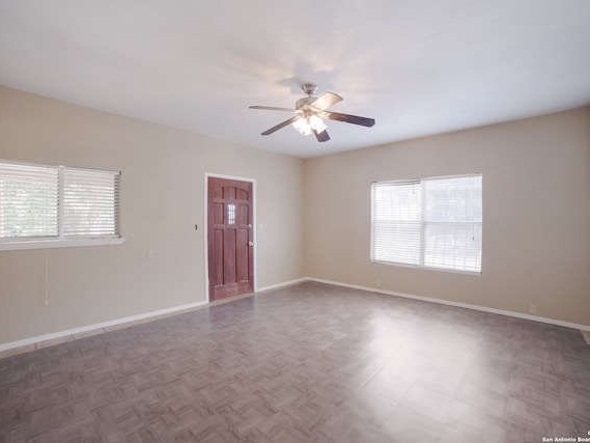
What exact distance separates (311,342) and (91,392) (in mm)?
2064

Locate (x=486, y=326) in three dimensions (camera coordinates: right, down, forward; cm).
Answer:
(251, 137, 362)

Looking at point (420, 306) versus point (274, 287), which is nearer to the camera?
point (420, 306)

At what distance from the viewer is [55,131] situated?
3.36 m

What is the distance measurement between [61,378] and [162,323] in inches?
53.9

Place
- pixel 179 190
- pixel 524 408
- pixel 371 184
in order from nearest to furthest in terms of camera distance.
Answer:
pixel 524 408
pixel 179 190
pixel 371 184

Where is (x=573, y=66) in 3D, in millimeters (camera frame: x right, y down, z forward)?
(2544, -1407, 2516)

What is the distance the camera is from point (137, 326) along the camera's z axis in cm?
379

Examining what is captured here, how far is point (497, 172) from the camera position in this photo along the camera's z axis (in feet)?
13.3

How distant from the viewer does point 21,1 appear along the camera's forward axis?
6.09 feet

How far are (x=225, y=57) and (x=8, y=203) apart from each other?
2.86m

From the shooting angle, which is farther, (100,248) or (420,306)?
(420,306)

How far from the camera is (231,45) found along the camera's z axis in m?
2.25

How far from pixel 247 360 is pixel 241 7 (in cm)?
297

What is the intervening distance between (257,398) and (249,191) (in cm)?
382

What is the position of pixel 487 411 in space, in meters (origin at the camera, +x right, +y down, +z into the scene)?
(1.42, 1.39, 2.04)

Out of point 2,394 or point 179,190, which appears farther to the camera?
point 179,190

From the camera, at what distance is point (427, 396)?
7.28 feet

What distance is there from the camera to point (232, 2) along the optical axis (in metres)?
1.82

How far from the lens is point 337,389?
2.32m

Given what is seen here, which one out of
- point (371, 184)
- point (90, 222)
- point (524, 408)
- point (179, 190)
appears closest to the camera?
point (524, 408)

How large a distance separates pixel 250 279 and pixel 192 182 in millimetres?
2124

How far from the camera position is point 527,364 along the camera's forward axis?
267 centimetres
